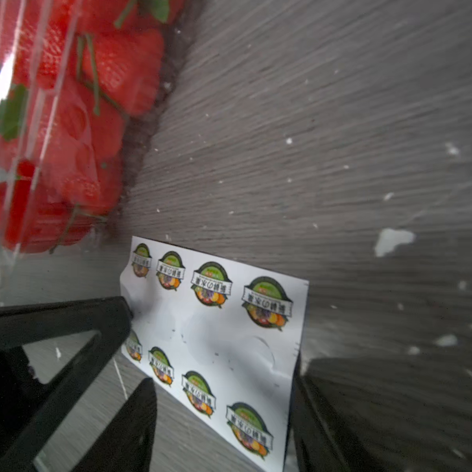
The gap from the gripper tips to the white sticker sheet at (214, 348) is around 3 centimetres.
